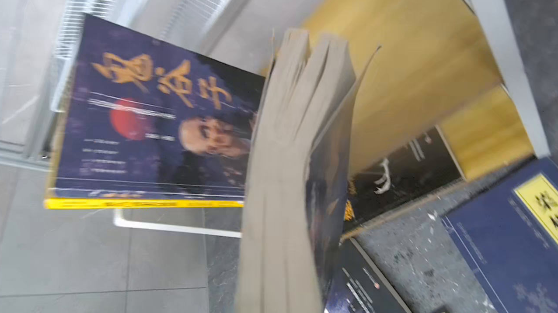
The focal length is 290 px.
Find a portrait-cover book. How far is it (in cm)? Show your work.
Position in the image: (157, 117)
Endpoints: (143, 206), (170, 43)
Size in the image = √((170 − 143)² + (206 − 43)²) = 165 px
True size ≈ 15.6 cm
Distance = focal length × true size / size in the image = 290 × 15.6 / 165 = 27.4 cm
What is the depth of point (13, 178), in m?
0.67
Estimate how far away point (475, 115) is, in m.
0.35
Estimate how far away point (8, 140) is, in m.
0.66
